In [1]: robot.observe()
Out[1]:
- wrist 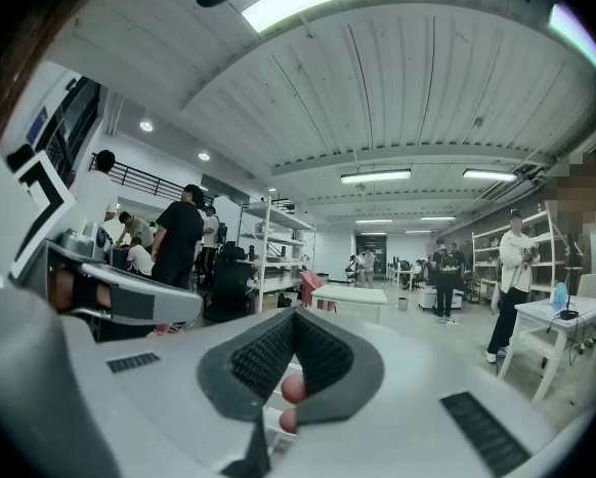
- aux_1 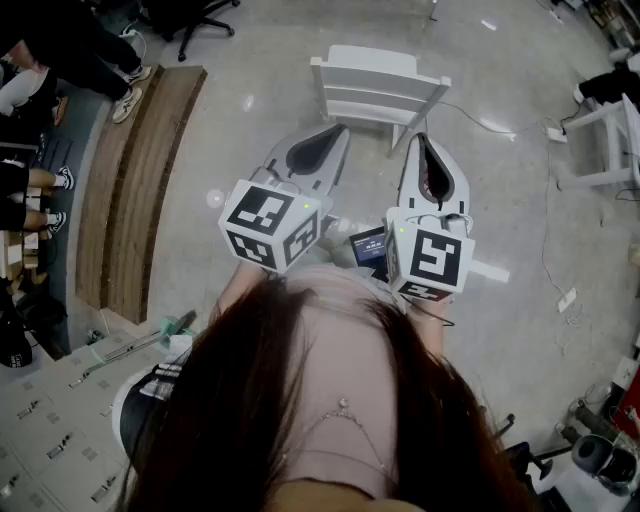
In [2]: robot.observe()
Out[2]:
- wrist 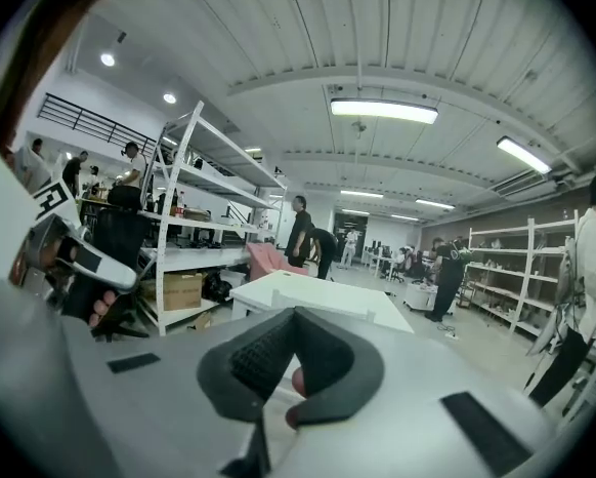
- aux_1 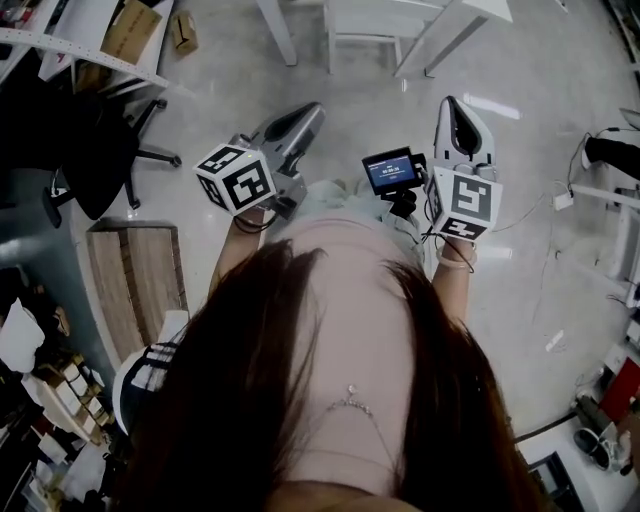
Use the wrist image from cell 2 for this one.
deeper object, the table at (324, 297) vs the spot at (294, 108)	The spot at (294, 108)
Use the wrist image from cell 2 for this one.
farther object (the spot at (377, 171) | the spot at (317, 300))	The spot at (377, 171)
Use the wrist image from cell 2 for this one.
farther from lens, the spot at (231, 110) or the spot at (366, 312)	The spot at (231, 110)
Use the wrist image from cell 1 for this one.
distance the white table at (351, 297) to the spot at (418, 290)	5.58 meters
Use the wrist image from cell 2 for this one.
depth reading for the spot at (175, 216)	1.07 meters
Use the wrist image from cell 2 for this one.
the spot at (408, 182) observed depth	3.51 meters
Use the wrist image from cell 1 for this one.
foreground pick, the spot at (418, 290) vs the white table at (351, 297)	The white table at (351, 297)
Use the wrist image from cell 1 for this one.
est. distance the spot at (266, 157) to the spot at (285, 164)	0.40 meters
